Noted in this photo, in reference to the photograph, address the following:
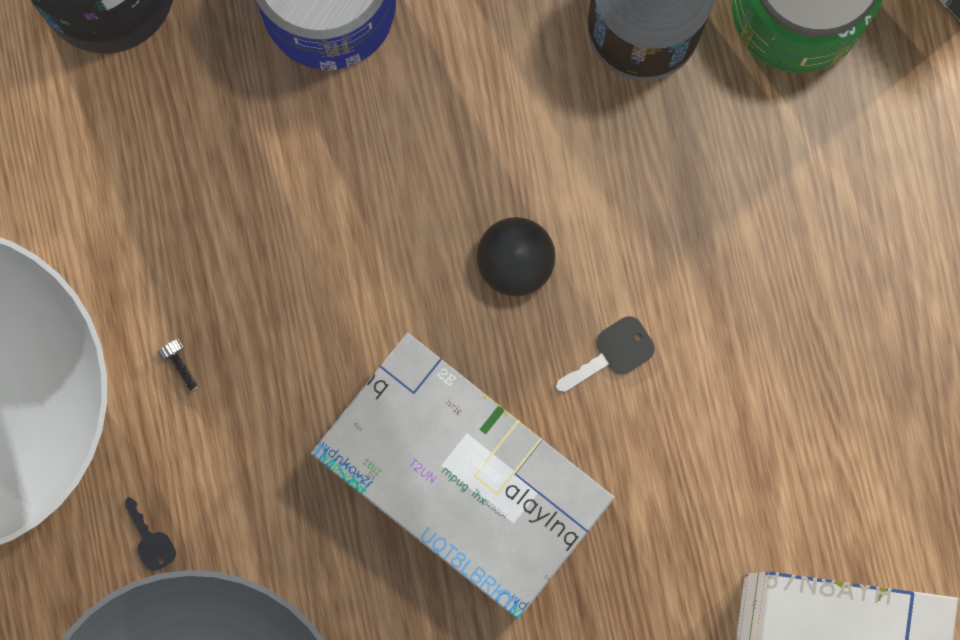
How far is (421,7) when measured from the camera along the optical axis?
1829 mm

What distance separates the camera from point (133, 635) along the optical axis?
1.785 metres

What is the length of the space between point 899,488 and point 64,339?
0.459 m

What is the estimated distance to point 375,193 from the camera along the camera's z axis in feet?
5.974

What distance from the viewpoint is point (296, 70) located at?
1.826 meters

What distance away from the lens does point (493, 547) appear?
1.734 m

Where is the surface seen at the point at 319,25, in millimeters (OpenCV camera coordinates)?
(-83, -152, 1717)

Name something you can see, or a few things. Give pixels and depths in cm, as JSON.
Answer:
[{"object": "box", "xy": [462, 475], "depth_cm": 173.7}, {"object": "ball", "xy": [516, 256], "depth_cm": 177.5}]

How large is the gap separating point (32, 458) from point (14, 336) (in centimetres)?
6.8

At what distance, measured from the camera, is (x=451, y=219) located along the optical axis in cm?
182.0

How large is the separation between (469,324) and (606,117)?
0.136 meters

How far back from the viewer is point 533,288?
1787 millimetres

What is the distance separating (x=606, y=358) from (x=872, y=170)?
7.04 inches

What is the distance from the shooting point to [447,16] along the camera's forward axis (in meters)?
1.829

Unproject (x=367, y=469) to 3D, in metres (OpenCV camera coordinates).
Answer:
(-0.059, 0.078, 1.738)
